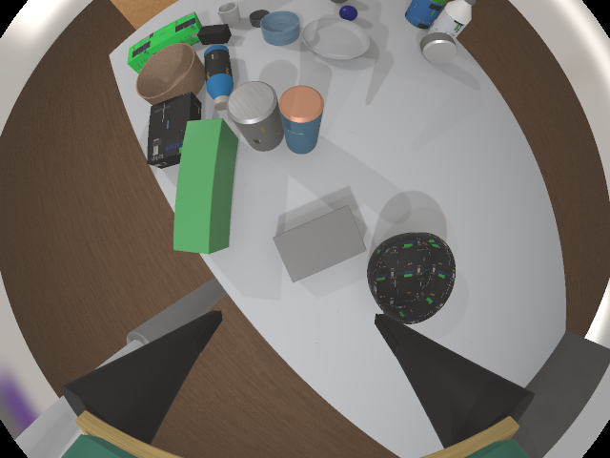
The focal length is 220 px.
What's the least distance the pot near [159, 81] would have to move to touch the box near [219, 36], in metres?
0.05 m
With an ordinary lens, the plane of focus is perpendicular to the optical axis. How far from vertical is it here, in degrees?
88°
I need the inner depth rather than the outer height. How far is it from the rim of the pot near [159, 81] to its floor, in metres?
0.06 m
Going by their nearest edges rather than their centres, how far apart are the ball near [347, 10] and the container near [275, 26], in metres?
0.10 m
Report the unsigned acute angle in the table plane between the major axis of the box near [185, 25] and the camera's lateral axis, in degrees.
18°
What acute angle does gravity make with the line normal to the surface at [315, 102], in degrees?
1°
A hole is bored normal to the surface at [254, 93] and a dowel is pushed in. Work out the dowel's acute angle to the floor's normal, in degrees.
0°
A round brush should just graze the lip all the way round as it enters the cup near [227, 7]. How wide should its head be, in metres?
0.04 m
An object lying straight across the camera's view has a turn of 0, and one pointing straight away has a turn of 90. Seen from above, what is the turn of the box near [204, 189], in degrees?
86°
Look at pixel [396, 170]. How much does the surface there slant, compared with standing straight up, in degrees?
90°
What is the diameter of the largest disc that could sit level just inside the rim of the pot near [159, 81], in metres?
0.13 m
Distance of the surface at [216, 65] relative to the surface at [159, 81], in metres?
0.18 m
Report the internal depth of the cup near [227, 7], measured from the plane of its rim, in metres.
0.05 m
